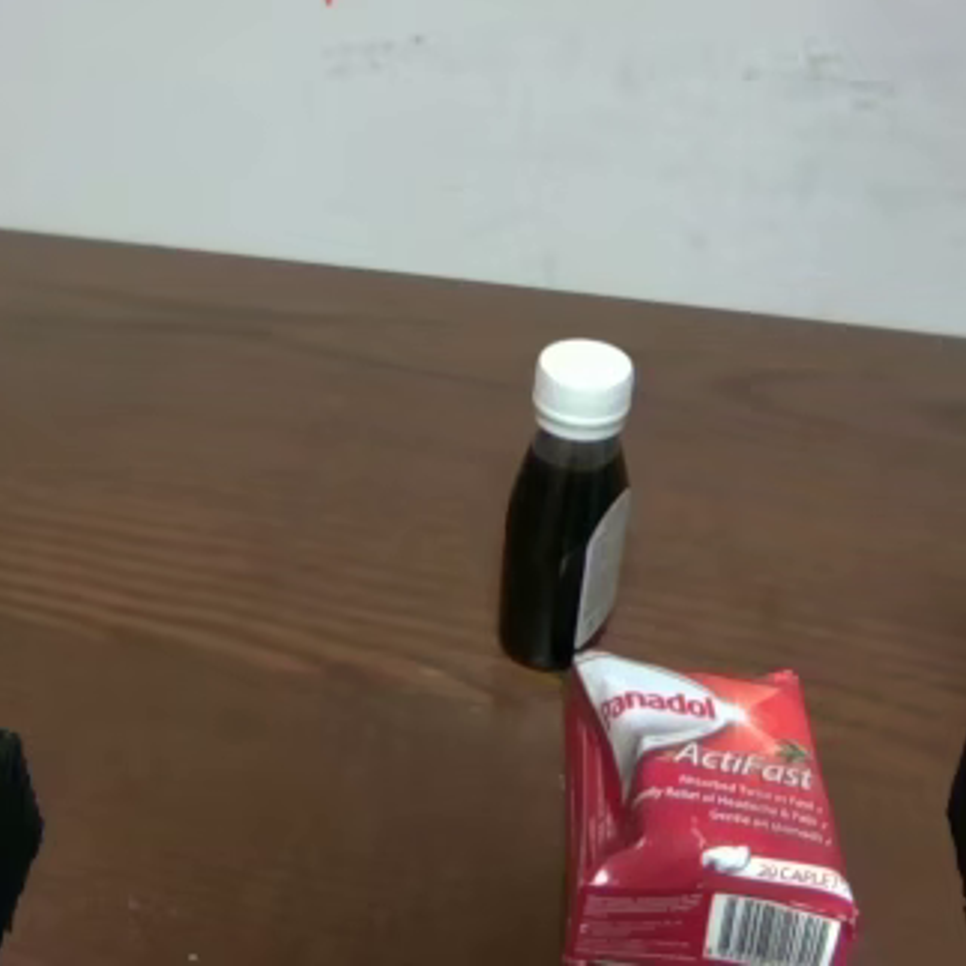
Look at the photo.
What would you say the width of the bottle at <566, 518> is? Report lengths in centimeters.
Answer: Around 3.7 cm across.
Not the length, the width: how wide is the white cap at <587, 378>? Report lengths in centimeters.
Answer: Looks like 2.9 cm.
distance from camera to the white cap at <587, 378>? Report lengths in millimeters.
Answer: It's 293 mm away.
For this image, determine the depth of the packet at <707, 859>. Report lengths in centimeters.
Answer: It's roughly 23.7 cm from the lens.
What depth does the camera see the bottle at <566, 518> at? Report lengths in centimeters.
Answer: The bottle at <566, 518> sits about 31.1 cm away.
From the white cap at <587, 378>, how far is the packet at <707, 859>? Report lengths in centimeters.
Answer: I'd say 13.5 cm.
